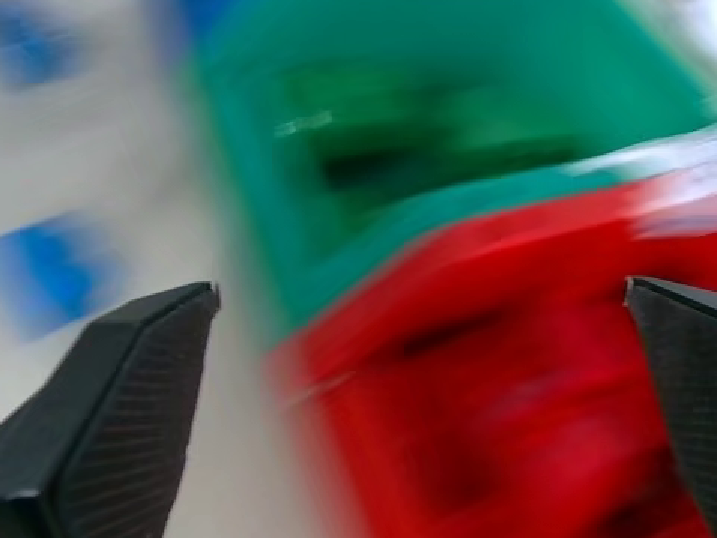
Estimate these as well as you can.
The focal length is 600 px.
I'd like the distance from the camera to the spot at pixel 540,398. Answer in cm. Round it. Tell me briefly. Approximately 17 cm.
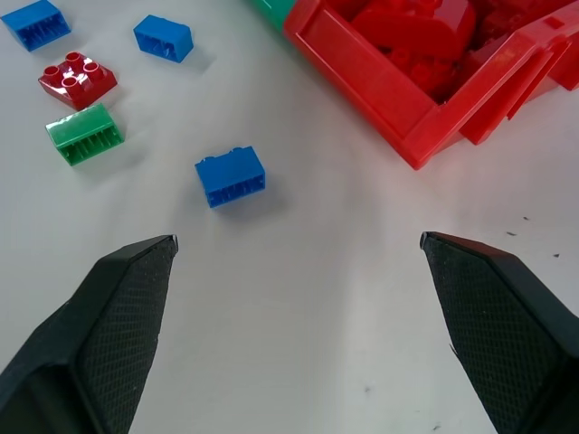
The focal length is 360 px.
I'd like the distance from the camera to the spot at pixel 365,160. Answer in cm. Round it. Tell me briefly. Approximately 22 cm.
